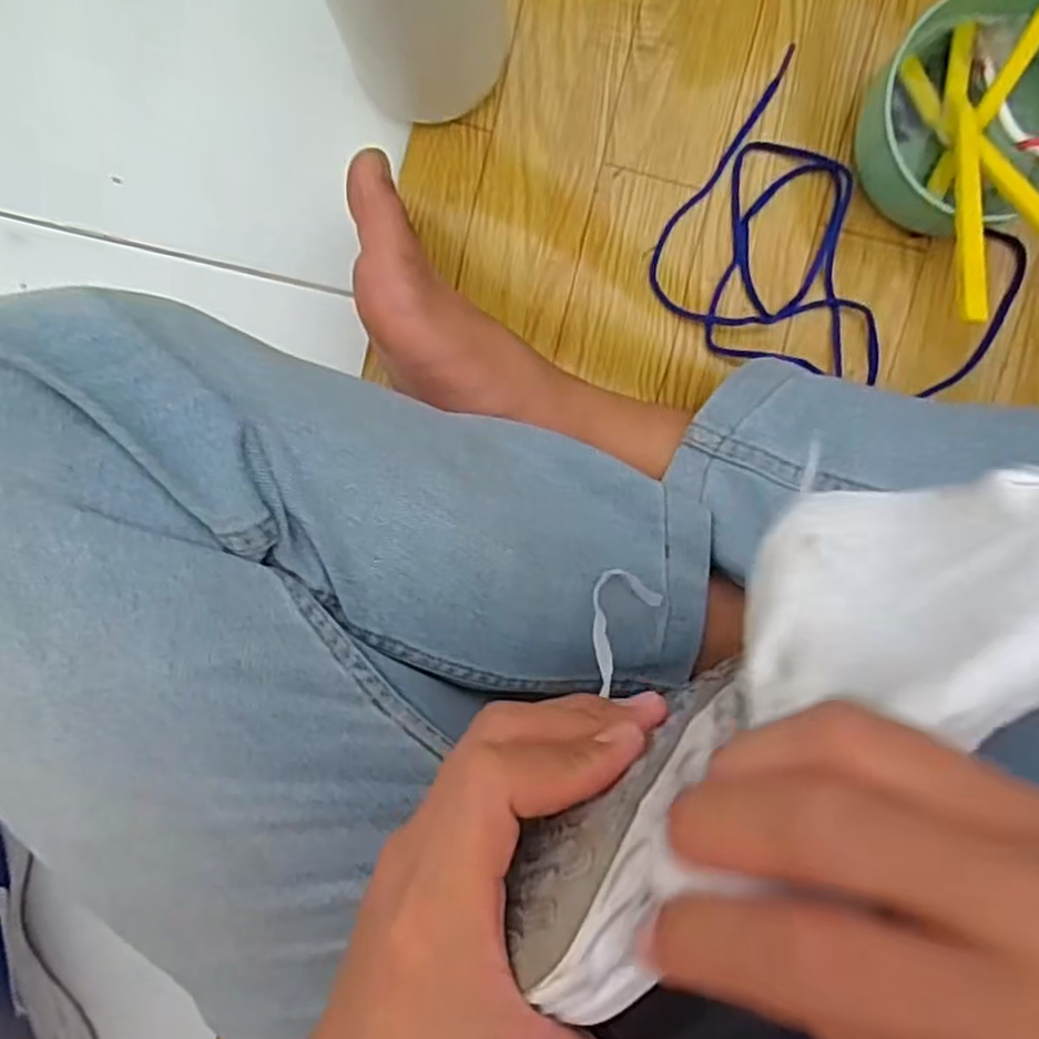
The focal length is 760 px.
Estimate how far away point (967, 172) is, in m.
0.374
